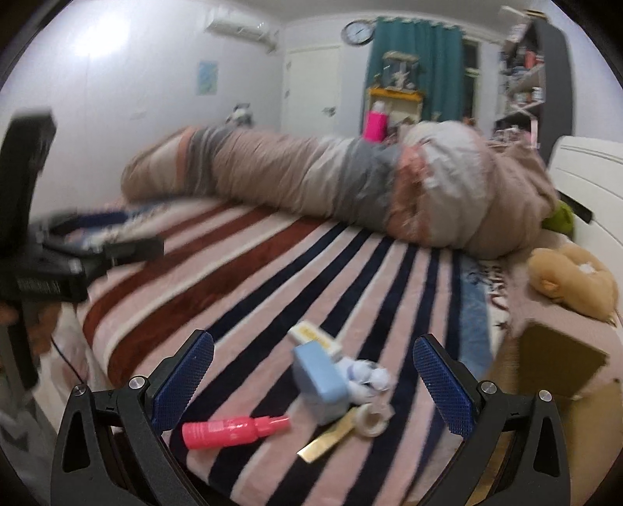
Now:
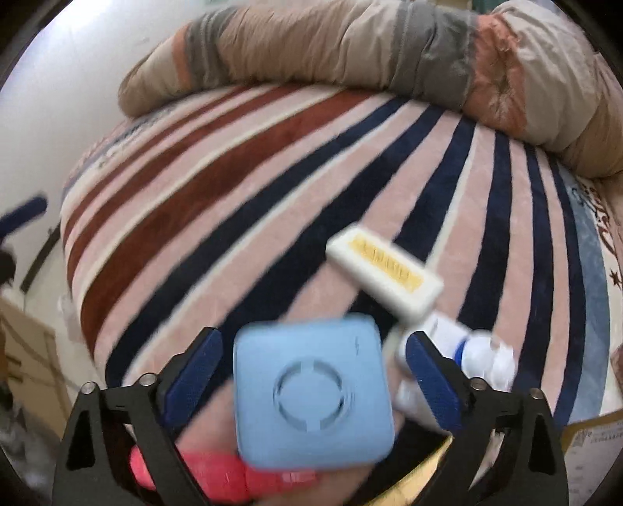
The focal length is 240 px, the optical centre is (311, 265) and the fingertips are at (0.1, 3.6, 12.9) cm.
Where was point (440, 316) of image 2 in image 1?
[345, 356]
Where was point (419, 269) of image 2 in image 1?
[330, 341]
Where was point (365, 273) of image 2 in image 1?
[304, 342]
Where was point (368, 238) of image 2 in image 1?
[307, 326]
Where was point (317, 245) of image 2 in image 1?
[282, 327]
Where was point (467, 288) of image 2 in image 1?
[361, 346]
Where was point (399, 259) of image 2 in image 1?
[321, 336]
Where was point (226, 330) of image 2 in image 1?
[234, 364]
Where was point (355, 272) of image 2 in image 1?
[300, 342]
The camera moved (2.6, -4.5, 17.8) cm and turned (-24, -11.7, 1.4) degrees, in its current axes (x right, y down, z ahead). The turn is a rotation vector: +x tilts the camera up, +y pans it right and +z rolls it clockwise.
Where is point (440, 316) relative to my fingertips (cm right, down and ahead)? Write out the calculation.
In image 1: (345, 356)
Lens distortion: large, but it has little effect on this depth
With the camera's turn undone = (345, 356) rotated by (24, 11.7, -1.4) degrees = (395, 251)
Parallax in y = 251 - 316 = -65 px
Pixels from centre = 251 - 265 = -14 px
Depth = (focal length * move down - pixels from centre * move ahead) / parallax = (240 * (-4.5) - (-14) * 17.8) / (-65) = (-1080 - (-249.2)) / (-65) = -830.8 / (-65) = 12.8 cm
Right of the camera ≈ 7.8 cm
Down from the camera ≈ 3.1 cm
Offset = (right, down, depth) - fingertips = (7.8, 3.1, 12.8) - (0.1, 3.6, 12.9) = (7.7, -0.5, -0.1) cm
Would the fingertips close on that exact spot? no
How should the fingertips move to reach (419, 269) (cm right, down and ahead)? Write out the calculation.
In image 1: (330, 341)
Lens distortion: too large to triangulate
Depth by eye ≈ 14.0 cm
Right of the camera ≈ 6.8 cm
Down from the camera ≈ 0.3 cm
Offset = (right, down, depth) - fingertips = (6.8, 0.3, 14.0) - (0.1, 3.6, 12.9) = (6.7, -3.3, 1.1) cm
Would the fingertips close on that exact spot? no
